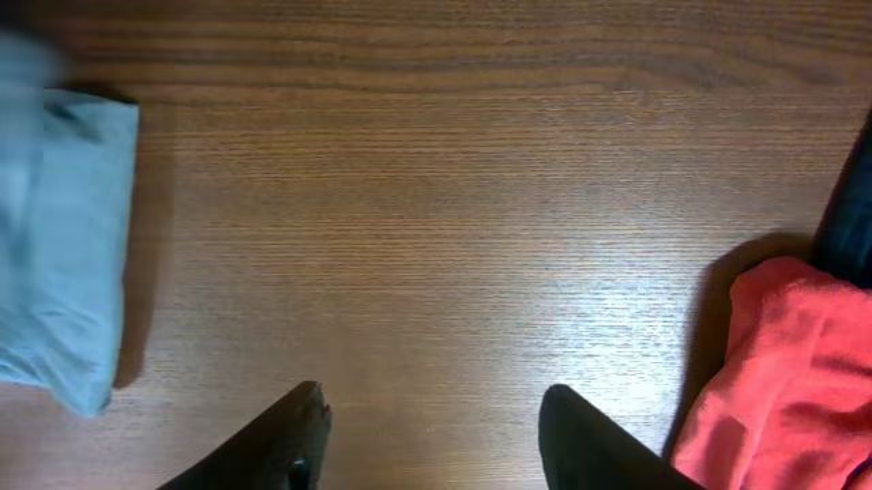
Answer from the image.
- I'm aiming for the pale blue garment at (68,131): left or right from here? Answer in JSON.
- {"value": "left"}
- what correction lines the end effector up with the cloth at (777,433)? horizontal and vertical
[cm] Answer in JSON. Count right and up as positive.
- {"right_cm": 18.3, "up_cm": -11.8}
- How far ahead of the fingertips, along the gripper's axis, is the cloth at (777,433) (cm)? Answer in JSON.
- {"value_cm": 10.0}
